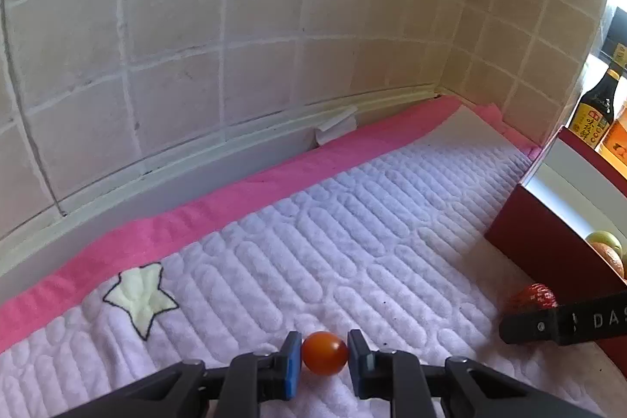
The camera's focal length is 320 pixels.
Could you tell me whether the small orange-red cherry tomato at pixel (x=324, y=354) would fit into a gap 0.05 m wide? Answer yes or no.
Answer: yes
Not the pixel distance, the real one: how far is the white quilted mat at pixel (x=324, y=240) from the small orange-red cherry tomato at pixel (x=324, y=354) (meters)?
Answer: 0.101
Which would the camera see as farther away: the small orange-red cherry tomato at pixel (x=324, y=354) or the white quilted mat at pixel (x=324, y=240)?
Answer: white quilted mat
